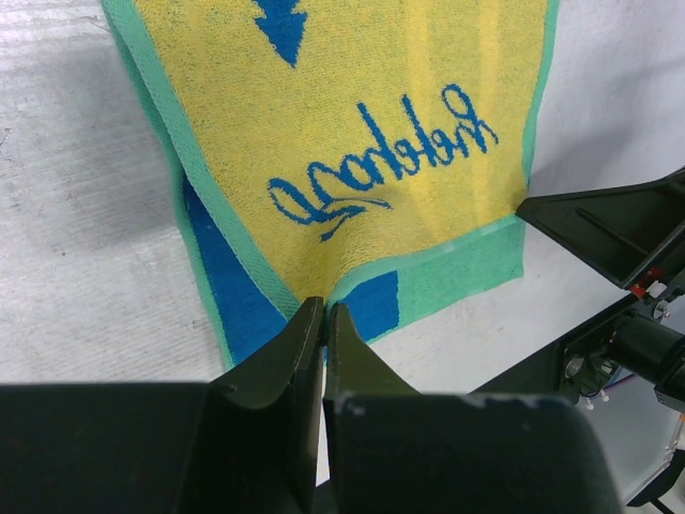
Pixel (162,36) or pixel (681,354), which one's closer? -> pixel (162,36)
Find the distance between pixel (510,321) and pixel (681,354). [inches] -> approximately 7.6 inches
between pixel (510,321) and pixel (164,65) which is further from camera -> pixel (510,321)
Pick the farther one: pixel (308,258) or pixel (96,206). -> pixel (308,258)
From where this photo was taken, how far away is pixel (377,99) in inches? -> approximately 8.9 inches
